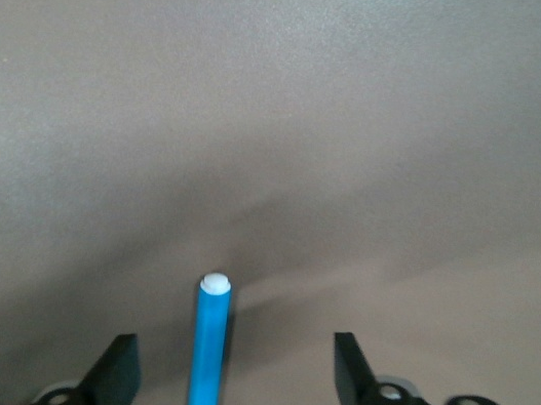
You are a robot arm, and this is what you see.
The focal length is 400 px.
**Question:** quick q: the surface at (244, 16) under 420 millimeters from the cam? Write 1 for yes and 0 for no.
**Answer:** 1

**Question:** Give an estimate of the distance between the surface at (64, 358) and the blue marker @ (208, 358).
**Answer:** The direct distance between the surface at (64, 358) and the blue marker @ (208, 358) works out to 83 millimeters.

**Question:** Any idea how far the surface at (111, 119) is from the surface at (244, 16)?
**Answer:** Going straight from the surface at (111, 119) to the surface at (244, 16) covers 77 millimeters.

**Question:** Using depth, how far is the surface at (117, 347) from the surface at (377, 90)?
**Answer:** Straight-line distance, the surface at (117, 347) to the surface at (377, 90): 154 millimeters.

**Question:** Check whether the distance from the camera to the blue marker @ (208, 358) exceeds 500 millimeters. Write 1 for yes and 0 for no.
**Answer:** 0

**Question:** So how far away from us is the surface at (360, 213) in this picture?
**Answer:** The scene depth at the surface at (360, 213) is 202 millimeters.

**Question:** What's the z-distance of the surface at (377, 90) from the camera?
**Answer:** The camera is separated from the surface at (377, 90) by 186 millimeters.

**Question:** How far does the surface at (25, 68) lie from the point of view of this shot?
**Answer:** The depth of the surface at (25, 68) is 175 millimeters.

